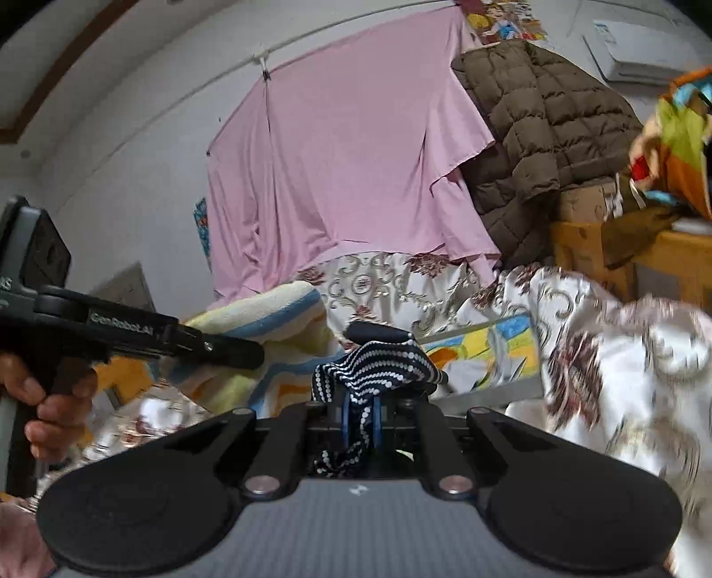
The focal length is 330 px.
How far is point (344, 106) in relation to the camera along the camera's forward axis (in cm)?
112.9

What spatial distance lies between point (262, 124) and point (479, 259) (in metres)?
1.061

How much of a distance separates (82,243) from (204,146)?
3.839 ft

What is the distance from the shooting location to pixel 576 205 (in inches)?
22.47

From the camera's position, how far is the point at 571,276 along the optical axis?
505 mm

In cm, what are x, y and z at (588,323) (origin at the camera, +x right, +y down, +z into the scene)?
(33.1, 2.0, 39.5)

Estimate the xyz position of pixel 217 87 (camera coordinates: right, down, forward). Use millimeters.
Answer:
(-683, -1072, 1215)

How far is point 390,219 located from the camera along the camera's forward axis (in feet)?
3.805

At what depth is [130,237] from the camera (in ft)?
4.900

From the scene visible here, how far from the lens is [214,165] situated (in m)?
1.283

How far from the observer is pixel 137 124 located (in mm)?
1322

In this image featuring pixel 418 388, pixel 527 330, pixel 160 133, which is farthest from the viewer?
pixel 160 133

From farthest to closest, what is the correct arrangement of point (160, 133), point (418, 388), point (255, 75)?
point (160, 133) → point (255, 75) → point (418, 388)

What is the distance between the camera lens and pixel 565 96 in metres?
0.606

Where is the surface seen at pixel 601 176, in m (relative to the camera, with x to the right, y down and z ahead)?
(0.551, -0.305, 0.557)

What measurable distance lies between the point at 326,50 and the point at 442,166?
2.780 feet

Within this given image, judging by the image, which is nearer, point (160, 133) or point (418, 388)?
point (418, 388)

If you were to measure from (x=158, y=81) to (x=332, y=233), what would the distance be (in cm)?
142.3

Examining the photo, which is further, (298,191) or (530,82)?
(298,191)

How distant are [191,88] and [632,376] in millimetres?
1912

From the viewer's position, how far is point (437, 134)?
0.852 meters

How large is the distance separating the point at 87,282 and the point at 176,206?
38.44 inches

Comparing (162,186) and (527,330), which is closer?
(527,330)
